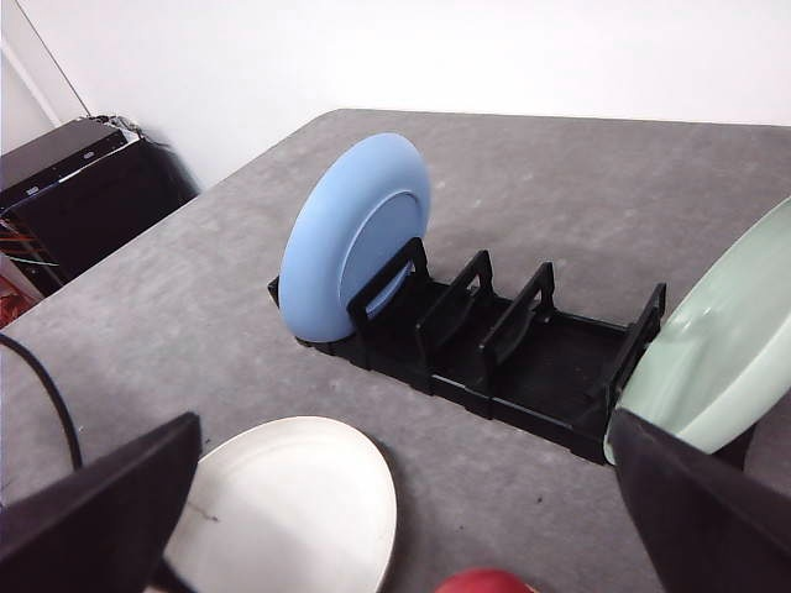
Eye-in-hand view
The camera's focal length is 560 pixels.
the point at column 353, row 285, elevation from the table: 3.4 inches
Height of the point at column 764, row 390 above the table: 5.4 inches
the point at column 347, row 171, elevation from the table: 7.2 inches
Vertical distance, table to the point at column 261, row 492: 0.0 inches
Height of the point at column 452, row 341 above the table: 0.7 inches
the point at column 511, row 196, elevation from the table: 0.0 inches
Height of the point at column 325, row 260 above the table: 5.3 inches
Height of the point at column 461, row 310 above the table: 1.1 inches
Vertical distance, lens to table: 14.1 inches
